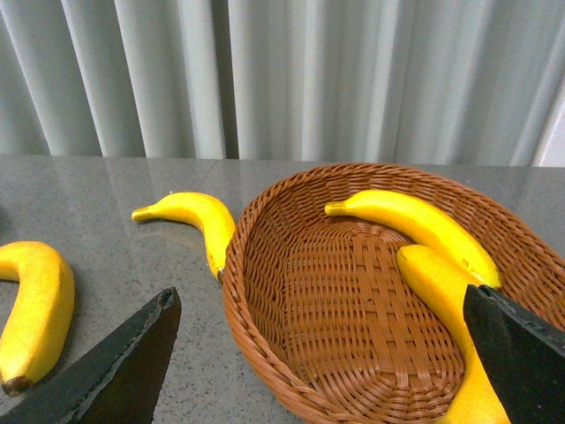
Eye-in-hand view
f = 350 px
camera to pixel (327, 277) distance pls
(in inches)
Answer: 13
Range to pixel (330, 163) (inches)?
Answer: 26
Pixel (132, 54) vs pixel (87, 375): is the first one nearer the camera? (yes/no)
Answer: no
Quick one: depth of pixel (426, 83) (inches)?
Answer: 23
the depth at pixel (141, 194) (inches)?
Answer: 20
What's the z-distance of pixel (60, 159) from the camera (inches)?
Answer: 25
